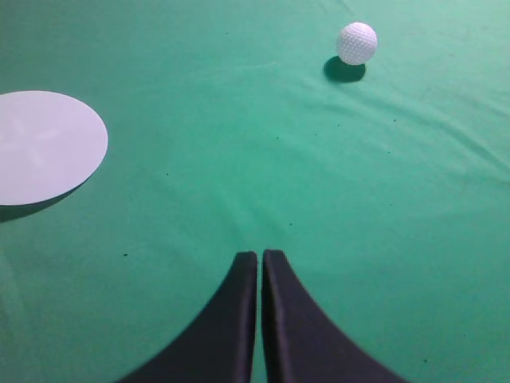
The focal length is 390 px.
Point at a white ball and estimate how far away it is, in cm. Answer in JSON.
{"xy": [356, 43], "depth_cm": 37.8}
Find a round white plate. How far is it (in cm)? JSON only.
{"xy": [53, 137], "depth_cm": 31.9}
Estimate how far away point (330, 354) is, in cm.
6.8
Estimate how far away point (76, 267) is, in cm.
26.2
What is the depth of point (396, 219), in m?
0.30
